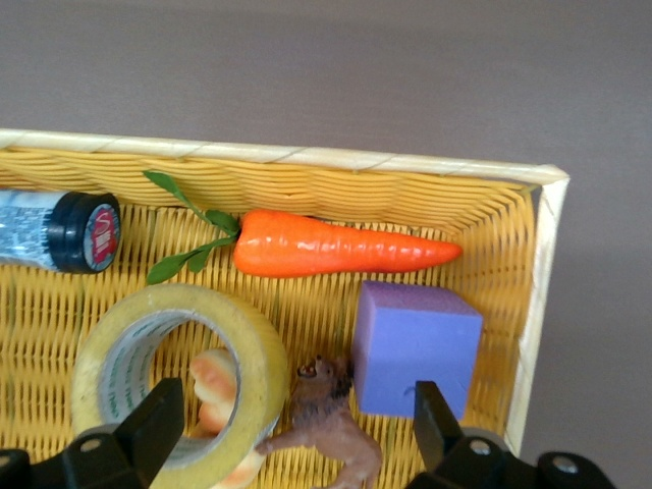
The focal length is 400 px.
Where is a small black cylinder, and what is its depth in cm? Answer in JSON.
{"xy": [72, 232], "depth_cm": 21.4}
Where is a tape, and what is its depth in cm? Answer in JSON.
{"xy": [254, 351], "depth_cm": 21.0}
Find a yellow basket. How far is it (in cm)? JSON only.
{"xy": [306, 159], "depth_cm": 19.8}
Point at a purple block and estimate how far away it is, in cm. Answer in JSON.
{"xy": [419, 340], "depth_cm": 21.4}
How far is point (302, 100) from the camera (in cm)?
25.9
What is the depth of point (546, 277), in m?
0.211
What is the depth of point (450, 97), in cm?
26.0
